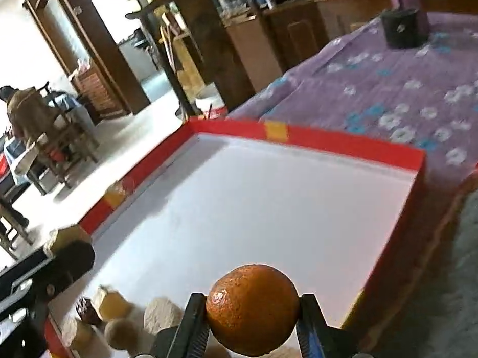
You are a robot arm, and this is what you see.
Suppose a camera move to centre the beige chunk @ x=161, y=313 is too small. Which side of centre will the beige chunk still be on, left or right? Answer: left
Tap the beige chunk on its side farthest from the brown round fruit @ x=252, y=307. Does it scoot right or left as the camera sees it? Answer: right
Which would a lidar pulse from the camera bounce back from later: the brown round fruit @ x=252, y=307 or the beige chunk? Answer: the beige chunk
